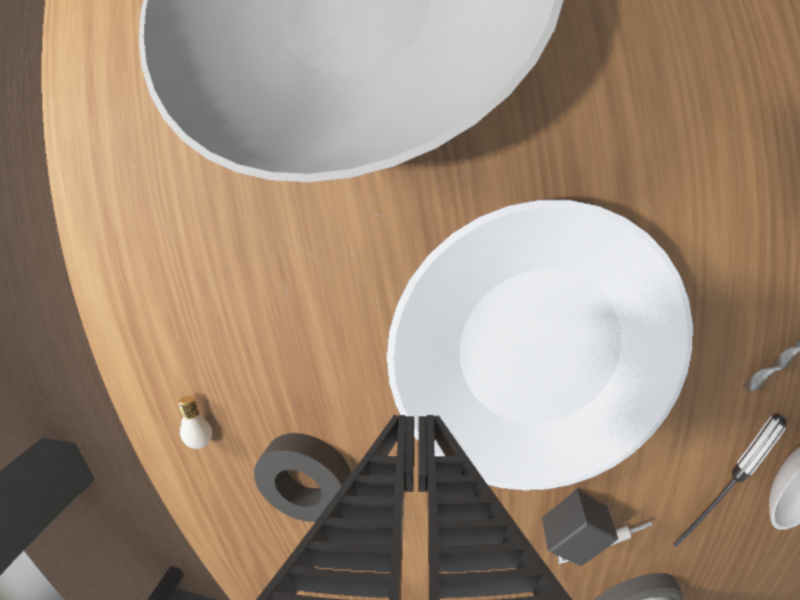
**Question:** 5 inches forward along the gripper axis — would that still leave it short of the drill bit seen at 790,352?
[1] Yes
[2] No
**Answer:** [2] No

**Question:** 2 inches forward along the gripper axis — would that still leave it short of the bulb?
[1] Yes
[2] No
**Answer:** [1] Yes

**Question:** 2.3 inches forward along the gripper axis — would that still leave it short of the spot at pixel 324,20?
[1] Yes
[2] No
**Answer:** [1] Yes

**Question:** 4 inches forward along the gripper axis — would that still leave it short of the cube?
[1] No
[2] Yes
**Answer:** [1] No

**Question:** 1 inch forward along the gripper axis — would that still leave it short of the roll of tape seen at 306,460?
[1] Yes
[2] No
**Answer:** [1] Yes

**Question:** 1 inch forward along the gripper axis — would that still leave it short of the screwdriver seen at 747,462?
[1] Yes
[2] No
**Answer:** [1] Yes

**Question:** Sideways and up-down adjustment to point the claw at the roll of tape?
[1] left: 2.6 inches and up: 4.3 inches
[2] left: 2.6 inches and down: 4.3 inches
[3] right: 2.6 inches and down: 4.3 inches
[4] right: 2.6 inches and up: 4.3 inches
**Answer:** [2] left: 2.6 inches and down: 4.3 inches

